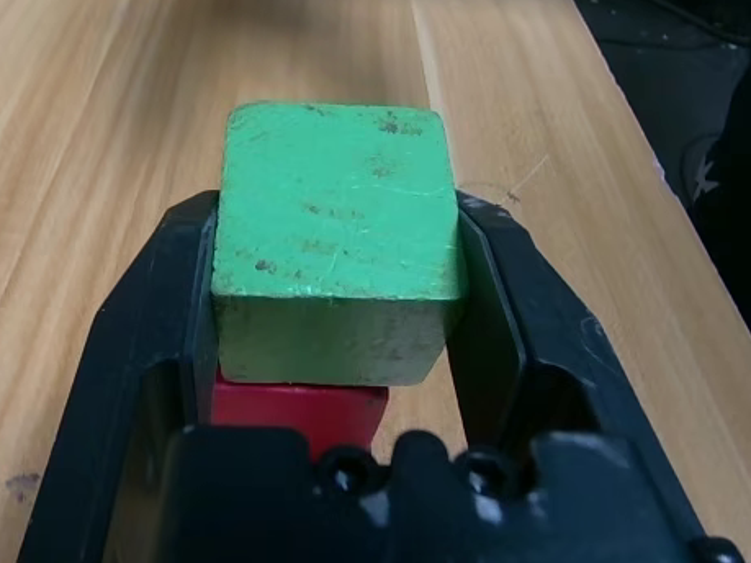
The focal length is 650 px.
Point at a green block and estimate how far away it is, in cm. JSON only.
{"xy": [342, 282], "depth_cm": 10.1}
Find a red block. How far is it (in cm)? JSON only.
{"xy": [331, 416], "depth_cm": 13.1}
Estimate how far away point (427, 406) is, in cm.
17.2
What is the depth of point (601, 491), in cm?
6.1
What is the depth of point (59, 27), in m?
0.292
